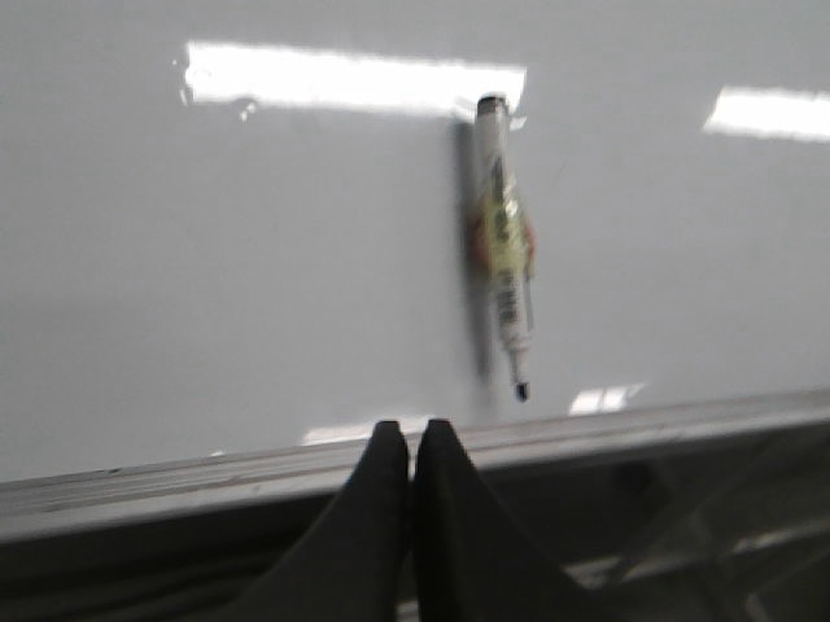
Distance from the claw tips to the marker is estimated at 17.6 centimetres.
